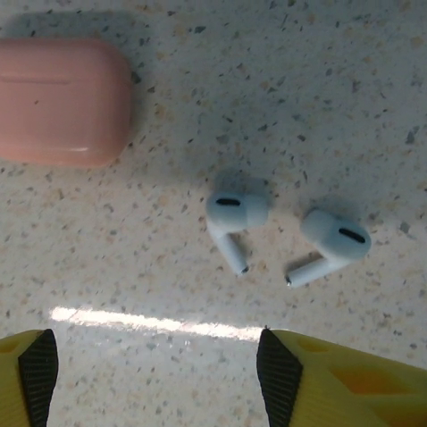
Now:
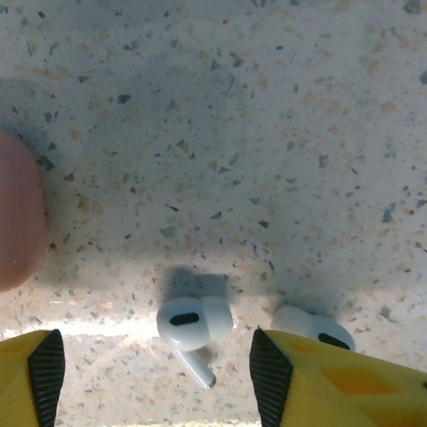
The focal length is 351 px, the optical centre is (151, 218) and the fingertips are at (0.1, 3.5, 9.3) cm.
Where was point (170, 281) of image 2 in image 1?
[219, 182]
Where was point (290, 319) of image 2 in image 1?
[316, 217]
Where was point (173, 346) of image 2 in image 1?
[216, 233]
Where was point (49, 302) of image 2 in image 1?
[121, 193]
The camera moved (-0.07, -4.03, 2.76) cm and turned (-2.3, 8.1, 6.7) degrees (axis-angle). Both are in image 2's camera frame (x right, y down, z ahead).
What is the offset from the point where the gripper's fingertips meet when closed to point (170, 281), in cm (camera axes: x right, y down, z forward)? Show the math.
Match in image 1: (219, 182)
Lens distortion: small
With the camera's turn undone = (219, 182) rotated by (2.3, -8.1, -6.7) degrees = (163, 164)
Shift in y = 164 − 281 = -117 px
Pixels from centre = 164 − 218 = -54 px
Depth = (focal length × move down − pixels from centre × move ahead) ÷ shift = (351 × (-4.03) − (-54) × 2.76) ÷ (-117) = (-1414.53 − (-149.04)) ÷ (-117) = -1265.49 ÷ (-117) = 10.8 cm
Right of the camera = (x − centre x) × depth ÷ focal length = (170 − 151) × 10.8 ÷ 351 = 0.6 cm
Down from the camera = (y − centre y) × depth ÷ focal length = (281 − 218) × 10.8 ÷ 351 = 1.9 cm
Offset = (right, down, depth) − fingertips = (0.6, 1.9, 10.8) − (0.1, 3.5, 9.3) = (0.5, -1.6, 1.5) cm
Is that point where the fingertips would close? no
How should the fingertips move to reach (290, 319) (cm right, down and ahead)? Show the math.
Match in image 1: (316, 217)
Lens distortion: small
With the camera's turn undone = (316, 217) rotated by (2.3, -8.1, -6.7) degrees = (257, 188)
Shift in y = 188 − 319 = -131 px
Pixels from centre = 188 − 218 = -30 px
Depth = (focal length × move down − pixels from centre × move ahead) ÷ shift = (351 × (-4.03) − (-30) × 2.76) ÷ (-131) = (-1414.53 − (-82.8)) ÷ (-131) = -1331.73 ÷ (-131) = 10.2 cm
Right of the camera = (x − centre x) × depth ÷ focal length = (290 − 151) × 10.2 ÷ 351 = 4.0 cm
Down from the camera = (y − centre y) × depth ÷ focal length = (319 − 218) × 10.2 ÷ 351 = 2.9 cm
Offset = (right, down, depth) − fingertips = (4.0, 2.9, 10.2) − (0.1, 3.5, 9.3) = (3.9, -0.6, 0.9) cm
Is that point where the fingertips would close? maybe
